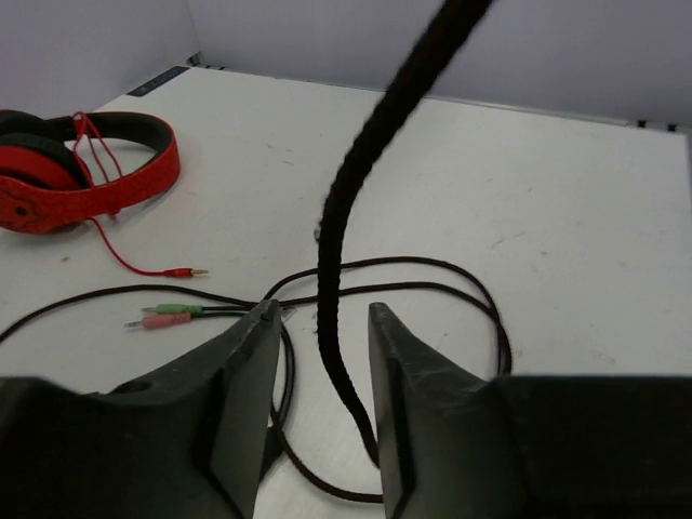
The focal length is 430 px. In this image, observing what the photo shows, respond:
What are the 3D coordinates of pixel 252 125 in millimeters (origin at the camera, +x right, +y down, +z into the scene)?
(-103, -167, 513)

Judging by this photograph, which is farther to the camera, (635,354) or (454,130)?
(454,130)

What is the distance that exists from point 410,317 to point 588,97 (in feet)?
1.328

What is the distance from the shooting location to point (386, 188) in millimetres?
408

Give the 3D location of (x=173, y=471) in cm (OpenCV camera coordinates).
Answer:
(-2.4, 3.1, 6.2)

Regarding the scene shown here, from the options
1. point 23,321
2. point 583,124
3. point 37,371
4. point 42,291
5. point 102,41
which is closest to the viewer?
point 37,371

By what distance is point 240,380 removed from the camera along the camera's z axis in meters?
0.094

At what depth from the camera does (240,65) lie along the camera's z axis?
700 millimetres

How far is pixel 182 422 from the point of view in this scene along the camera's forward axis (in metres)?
0.061

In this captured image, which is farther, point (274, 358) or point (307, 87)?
point (307, 87)

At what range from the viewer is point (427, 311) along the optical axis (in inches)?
12.00

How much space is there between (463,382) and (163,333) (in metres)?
0.277

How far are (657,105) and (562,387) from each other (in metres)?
0.606

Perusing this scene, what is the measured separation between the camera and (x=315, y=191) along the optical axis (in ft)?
1.352

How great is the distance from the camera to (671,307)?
0.291 m

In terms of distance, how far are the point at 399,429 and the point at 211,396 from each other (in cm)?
3.3

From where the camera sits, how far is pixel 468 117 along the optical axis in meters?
0.492
